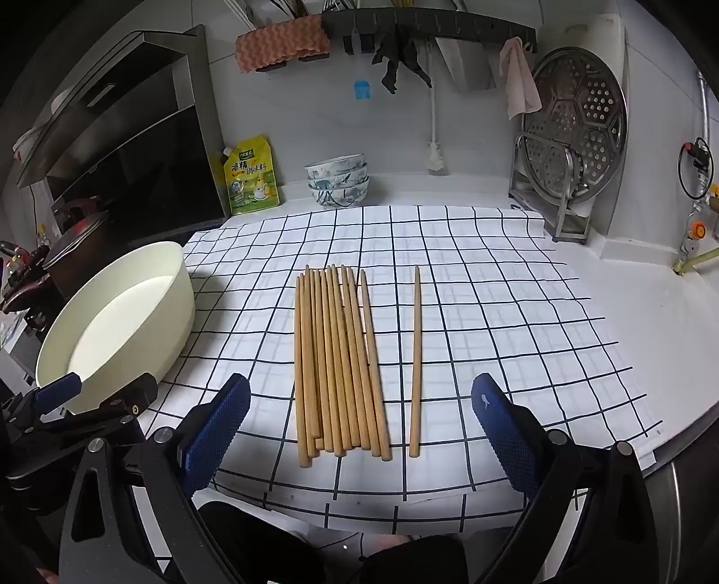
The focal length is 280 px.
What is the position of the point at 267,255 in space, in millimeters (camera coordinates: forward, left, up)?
(414, 147, 81)

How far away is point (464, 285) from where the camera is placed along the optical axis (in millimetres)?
318

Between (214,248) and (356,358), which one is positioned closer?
(356,358)

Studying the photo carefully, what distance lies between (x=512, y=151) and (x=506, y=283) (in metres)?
0.394

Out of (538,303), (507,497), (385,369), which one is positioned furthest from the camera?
(538,303)

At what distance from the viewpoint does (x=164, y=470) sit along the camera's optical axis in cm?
5.0

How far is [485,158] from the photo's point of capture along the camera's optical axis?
1.668ft

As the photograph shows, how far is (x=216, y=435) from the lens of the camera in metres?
0.076

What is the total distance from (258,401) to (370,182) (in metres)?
0.511

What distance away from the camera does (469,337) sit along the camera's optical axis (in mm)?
259

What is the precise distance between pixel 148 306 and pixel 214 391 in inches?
7.86

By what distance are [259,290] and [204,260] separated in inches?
6.85

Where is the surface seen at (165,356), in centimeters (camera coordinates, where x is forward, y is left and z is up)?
(23.3, 20.4, -5.3)

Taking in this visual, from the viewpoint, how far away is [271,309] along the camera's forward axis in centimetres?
31.5

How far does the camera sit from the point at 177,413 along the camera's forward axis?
209mm

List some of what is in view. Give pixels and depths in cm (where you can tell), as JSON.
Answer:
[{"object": "checked cloth", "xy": [494, 314], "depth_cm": 27.7}, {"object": "perforated steamer plate", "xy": [579, 121]}, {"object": "single chopstick", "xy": [415, 359], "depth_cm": 24.3}, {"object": "worktop", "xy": [651, 324]}]

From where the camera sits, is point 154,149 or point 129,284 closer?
point 129,284

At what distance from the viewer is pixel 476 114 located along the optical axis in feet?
1.453
